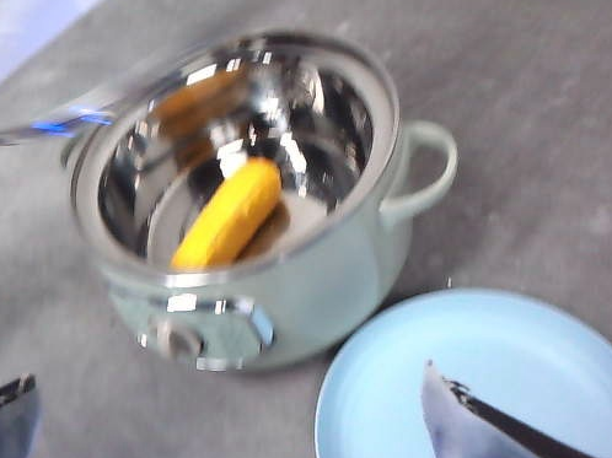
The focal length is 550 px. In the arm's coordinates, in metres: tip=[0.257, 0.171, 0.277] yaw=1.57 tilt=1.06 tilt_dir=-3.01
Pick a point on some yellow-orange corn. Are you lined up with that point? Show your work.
Yellow-orange corn: at (230, 216)
Where the gripper would land if lowered vertically: below the image
Offset right in the image ≈ -0.043 m
Offset up in the image ≈ 0.235 m
Image right, in the arm's axes = (cos(yaw), sin(yaw)) = (cos(1.57), sin(1.57)) = (0.001, 1.000)
Image up, in the arm's axes = (-sin(yaw), cos(yaw)) = (-1.000, 0.001)
Move = offset right × image right + offset up × image up = -0.043 × (0.001, 1.000) + 0.235 × (-1.000, 0.001) = (-0.235, -0.043) m
Goal = tip + move = (0.257, 0.171) + (-0.235, -0.043) = (0.022, 0.128) m
Distance to move = √((-0.235)² + (-0.043)²) = 0.239 m
Lined up (within 0.02 m)? 0.239 ≥ 0.02, so no
